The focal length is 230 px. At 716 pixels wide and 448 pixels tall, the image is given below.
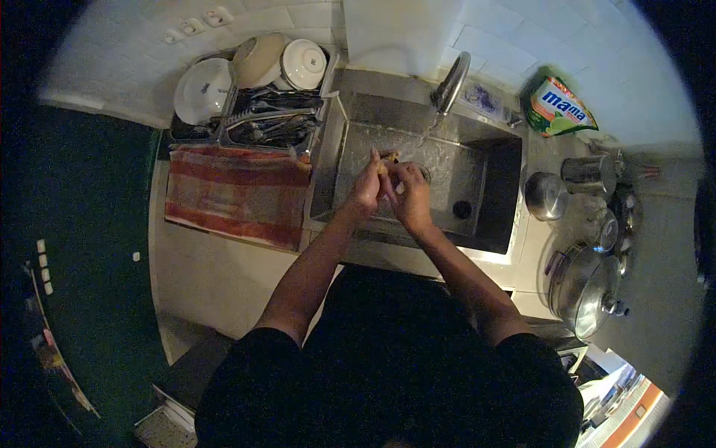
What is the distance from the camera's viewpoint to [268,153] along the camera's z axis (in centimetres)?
49.4

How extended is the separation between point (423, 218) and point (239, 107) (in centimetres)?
51.3

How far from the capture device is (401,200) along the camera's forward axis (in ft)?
1.45

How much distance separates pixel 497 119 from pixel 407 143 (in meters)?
0.32

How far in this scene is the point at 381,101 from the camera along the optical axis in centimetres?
68.9

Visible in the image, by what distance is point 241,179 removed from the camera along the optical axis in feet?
1.69

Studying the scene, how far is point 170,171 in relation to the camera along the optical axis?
545 millimetres

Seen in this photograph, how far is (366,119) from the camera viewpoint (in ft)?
2.33

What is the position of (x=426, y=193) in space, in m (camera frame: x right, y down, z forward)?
(0.125, -0.070, 0.428)

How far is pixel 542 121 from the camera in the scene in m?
0.45

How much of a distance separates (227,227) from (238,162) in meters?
0.18

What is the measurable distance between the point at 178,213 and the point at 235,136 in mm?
334

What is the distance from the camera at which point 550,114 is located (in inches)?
15.75

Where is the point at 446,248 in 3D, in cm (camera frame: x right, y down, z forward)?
(16.3, 3.6, 42.3)

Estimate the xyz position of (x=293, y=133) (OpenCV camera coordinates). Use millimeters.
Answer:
(-155, -219, 471)

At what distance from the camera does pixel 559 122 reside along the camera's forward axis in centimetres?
39.8
